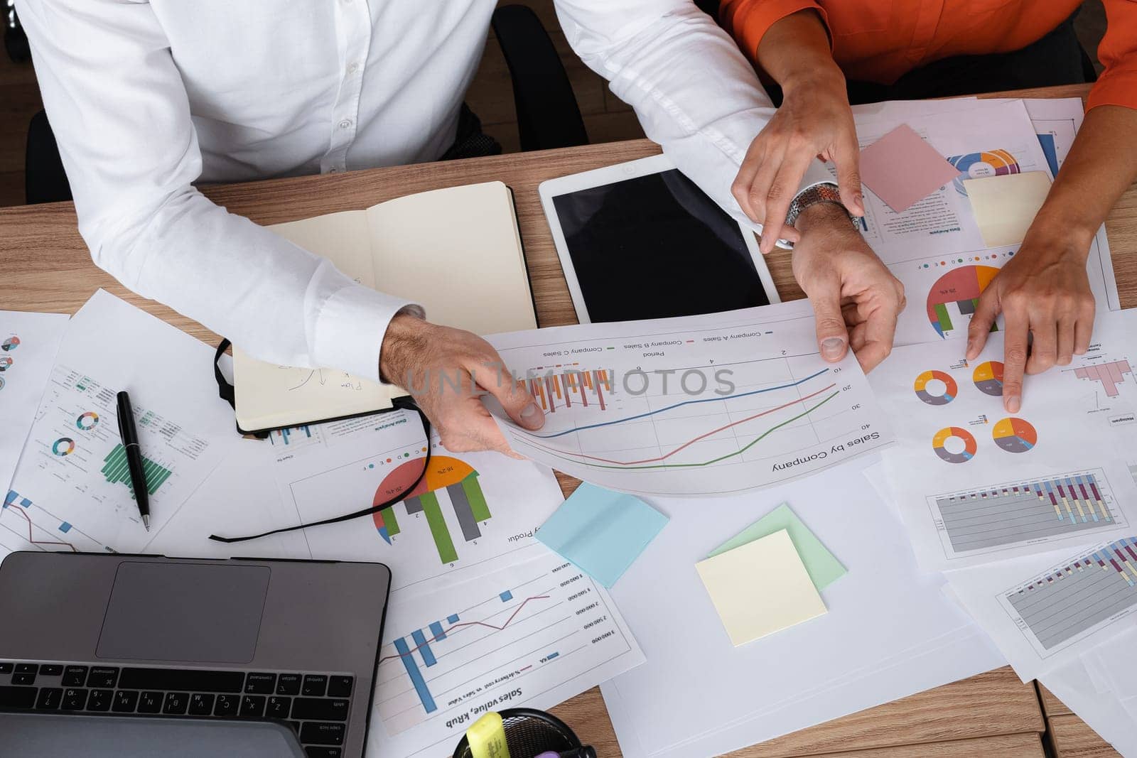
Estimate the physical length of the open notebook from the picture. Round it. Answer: 11in
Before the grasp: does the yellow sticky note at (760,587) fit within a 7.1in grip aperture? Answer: Yes
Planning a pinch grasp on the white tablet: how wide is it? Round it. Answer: 5in
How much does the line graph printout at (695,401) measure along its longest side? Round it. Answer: 12in
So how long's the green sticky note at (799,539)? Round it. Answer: 3in
